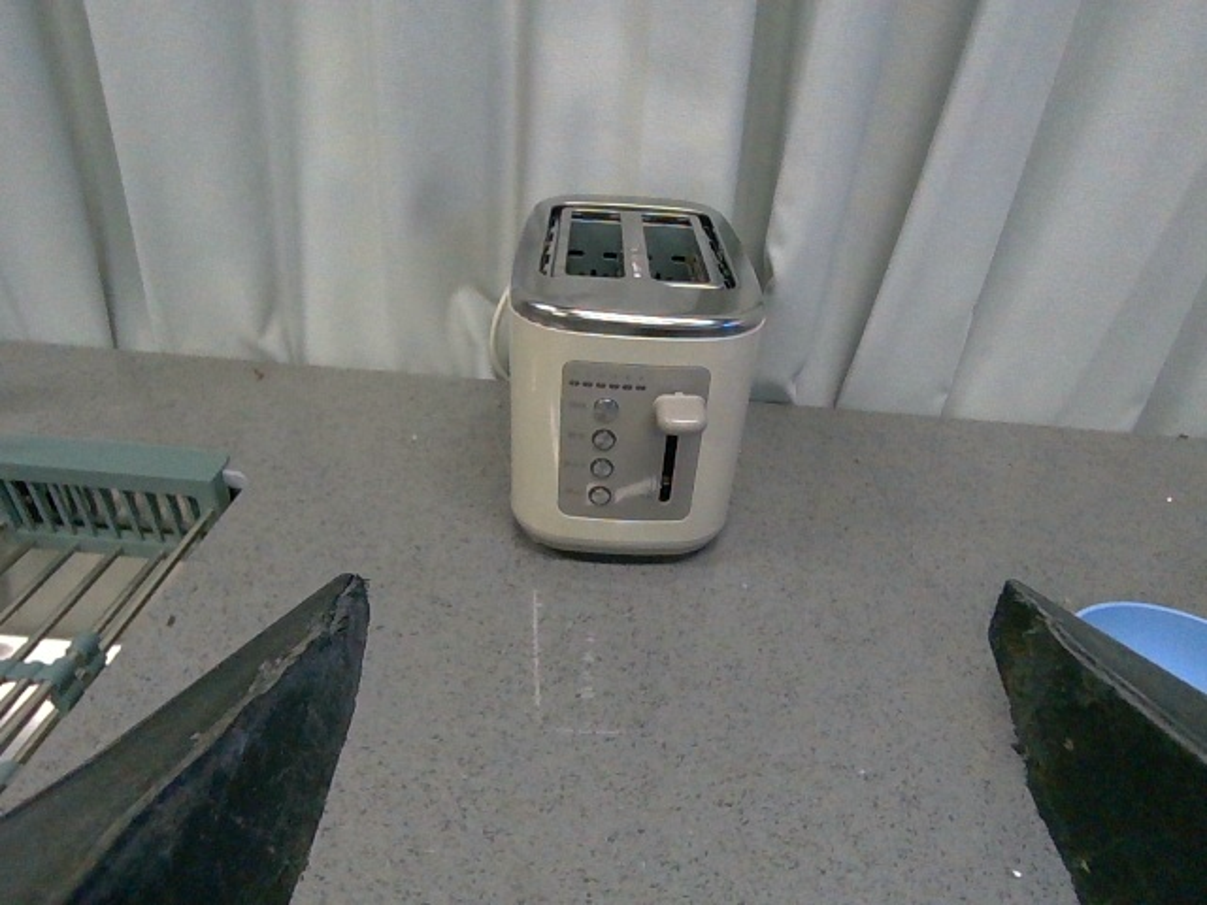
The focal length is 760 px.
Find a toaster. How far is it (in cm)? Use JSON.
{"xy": [634, 306], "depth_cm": 41.7}
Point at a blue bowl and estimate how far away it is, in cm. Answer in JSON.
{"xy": [1166, 636], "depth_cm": 42.8}
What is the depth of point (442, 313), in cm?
71.4
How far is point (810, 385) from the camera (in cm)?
71.6
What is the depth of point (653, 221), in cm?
57.6
